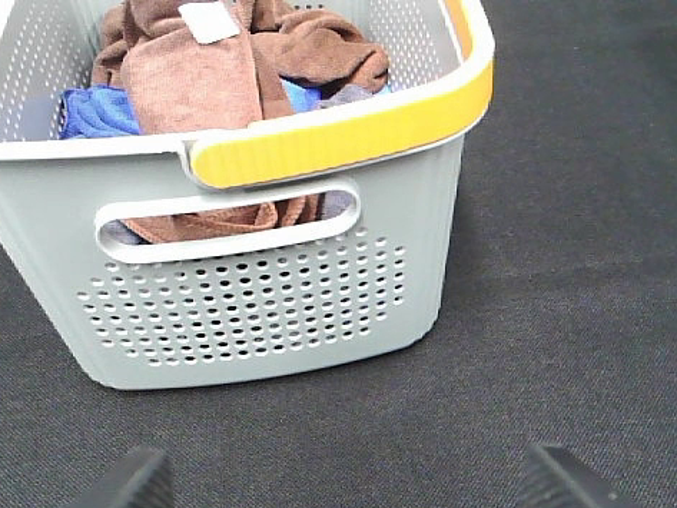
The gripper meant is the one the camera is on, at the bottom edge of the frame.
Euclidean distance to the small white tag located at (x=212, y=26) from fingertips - 432 mm.
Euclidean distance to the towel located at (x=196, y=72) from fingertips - 403 mm.
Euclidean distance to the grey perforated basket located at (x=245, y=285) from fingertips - 248 mm.
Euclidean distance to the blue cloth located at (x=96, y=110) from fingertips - 442 mm.
